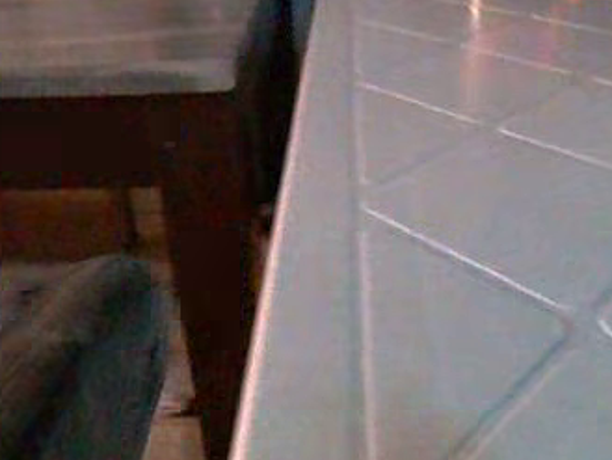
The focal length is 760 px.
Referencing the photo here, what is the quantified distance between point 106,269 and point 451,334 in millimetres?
137

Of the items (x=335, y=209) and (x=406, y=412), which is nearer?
(x=406, y=412)

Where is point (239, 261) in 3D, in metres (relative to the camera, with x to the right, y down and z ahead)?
(-0.049, 0.024, 0.571)

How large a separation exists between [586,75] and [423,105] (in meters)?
0.113

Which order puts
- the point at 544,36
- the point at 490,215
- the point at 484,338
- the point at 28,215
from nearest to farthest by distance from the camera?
the point at 484,338, the point at 490,215, the point at 544,36, the point at 28,215

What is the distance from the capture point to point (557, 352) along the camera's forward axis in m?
0.201

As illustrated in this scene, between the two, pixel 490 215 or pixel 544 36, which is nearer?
pixel 490 215

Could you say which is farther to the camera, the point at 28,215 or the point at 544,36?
the point at 28,215

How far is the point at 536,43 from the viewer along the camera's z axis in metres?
0.496

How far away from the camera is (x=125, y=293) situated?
9.0 centimetres

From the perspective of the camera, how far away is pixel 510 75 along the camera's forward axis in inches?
17.04

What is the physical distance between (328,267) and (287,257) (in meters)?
0.015

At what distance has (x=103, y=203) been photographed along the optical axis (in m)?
1.059

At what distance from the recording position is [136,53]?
503 millimetres

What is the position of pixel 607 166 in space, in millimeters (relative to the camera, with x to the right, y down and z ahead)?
(128, -27, 312)

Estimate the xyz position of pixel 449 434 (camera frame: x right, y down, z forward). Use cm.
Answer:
(3.4, 4.9, 17.5)

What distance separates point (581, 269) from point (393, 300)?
0.211 feet

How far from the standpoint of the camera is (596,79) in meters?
0.422

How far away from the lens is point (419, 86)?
421 mm

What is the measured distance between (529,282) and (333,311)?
0.208 feet

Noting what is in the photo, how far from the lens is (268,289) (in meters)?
0.240

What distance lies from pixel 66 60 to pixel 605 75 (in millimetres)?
334

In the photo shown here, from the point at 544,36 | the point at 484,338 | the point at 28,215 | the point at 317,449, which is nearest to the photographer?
the point at 317,449
